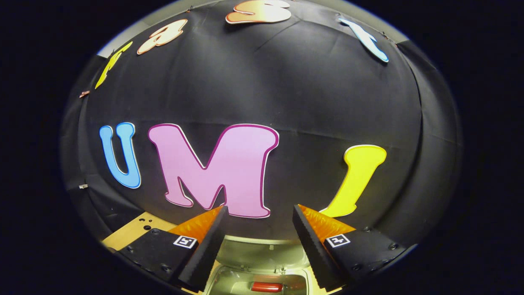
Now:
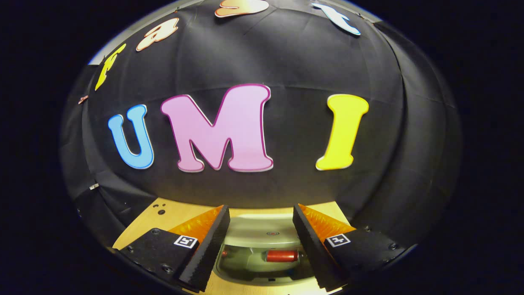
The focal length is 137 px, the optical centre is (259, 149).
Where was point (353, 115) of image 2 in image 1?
[368, 168]
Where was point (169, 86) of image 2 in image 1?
[160, 109]
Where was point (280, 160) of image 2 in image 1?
[278, 209]
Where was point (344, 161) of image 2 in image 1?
[347, 210]
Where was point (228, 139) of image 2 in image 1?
[222, 186]
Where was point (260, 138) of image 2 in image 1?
[258, 190]
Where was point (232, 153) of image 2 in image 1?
[225, 198]
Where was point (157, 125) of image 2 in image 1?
[145, 150]
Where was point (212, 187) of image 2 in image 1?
hidden
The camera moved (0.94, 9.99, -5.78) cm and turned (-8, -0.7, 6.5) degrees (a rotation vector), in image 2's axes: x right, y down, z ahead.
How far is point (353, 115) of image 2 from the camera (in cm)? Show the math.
Same point in image 1: (368, 168)
Lens distortion: too large to triangulate
Depth ≈ 33.2 cm
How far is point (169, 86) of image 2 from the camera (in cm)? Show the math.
Same point in image 1: (160, 109)
Lens distortion: too large to triangulate
Depth ≈ 31.8 cm
